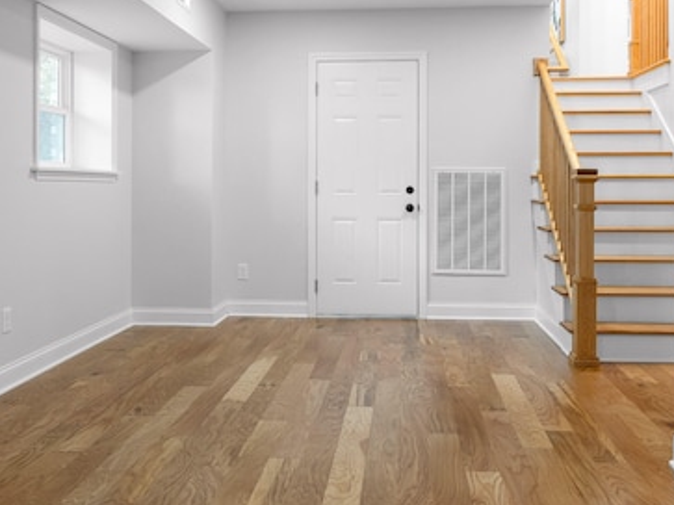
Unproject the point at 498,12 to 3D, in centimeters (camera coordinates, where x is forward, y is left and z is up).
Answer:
(496, -126, 188)

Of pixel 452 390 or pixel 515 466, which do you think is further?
pixel 452 390

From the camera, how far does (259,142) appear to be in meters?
5.21

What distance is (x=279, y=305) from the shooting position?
5.30 m

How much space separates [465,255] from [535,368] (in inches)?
59.0

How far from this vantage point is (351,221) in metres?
5.20

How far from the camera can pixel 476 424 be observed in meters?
2.90

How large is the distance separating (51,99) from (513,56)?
3361mm

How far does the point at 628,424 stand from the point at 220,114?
3.58 meters

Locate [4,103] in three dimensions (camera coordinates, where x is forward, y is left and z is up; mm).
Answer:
(3313, 1702, 767)

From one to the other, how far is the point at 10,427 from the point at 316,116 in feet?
10.4

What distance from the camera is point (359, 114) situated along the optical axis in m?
5.13

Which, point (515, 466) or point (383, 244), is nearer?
point (515, 466)

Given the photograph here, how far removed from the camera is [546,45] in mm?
4926

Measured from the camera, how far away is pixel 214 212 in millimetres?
4932

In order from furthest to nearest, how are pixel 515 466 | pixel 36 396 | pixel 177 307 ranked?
pixel 177 307, pixel 36 396, pixel 515 466

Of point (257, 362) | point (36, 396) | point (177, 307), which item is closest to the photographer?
point (36, 396)

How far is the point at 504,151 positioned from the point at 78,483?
151 inches

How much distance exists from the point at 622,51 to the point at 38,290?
601 cm

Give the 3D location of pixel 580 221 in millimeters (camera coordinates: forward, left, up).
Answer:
(3873, -1442, 186)

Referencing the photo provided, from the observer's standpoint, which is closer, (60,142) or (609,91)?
(60,142)

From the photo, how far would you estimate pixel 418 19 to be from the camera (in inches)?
198

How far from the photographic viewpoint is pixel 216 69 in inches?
193
